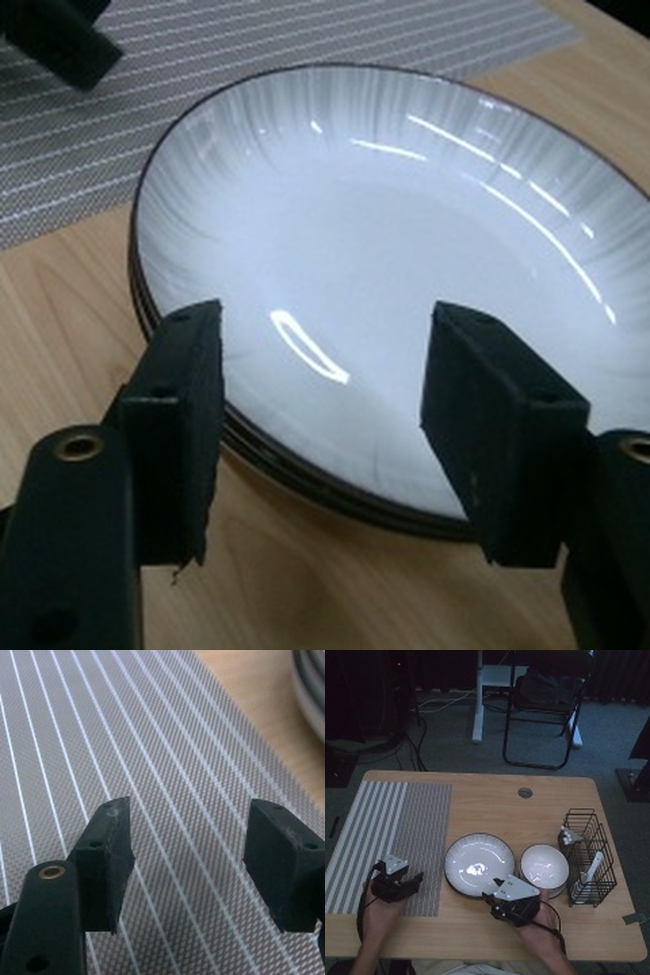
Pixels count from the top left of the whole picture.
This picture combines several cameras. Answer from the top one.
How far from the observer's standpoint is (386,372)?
0.646ft

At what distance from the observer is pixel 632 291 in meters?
0.217

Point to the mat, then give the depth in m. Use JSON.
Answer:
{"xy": [101, 109], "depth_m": 0.252}

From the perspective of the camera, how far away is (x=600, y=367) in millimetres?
207

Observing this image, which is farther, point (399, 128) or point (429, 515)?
point (399, 128)

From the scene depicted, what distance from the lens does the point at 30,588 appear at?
1.83 inches

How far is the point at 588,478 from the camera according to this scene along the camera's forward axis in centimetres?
7.1

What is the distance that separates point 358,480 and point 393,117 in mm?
157

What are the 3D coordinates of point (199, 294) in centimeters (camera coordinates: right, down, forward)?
(-4.0, -1.0, 18.4)

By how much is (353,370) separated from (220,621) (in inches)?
3.32

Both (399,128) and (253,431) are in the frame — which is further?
(399,128)

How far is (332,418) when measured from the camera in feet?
0.588

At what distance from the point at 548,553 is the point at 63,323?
0.160 metres

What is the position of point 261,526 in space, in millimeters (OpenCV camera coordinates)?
(-18, 57, 166)

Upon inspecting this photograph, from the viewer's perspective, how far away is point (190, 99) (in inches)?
10.76

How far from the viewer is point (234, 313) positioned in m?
0.189

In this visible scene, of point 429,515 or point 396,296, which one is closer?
point 429,515

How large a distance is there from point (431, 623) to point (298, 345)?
0.089 m
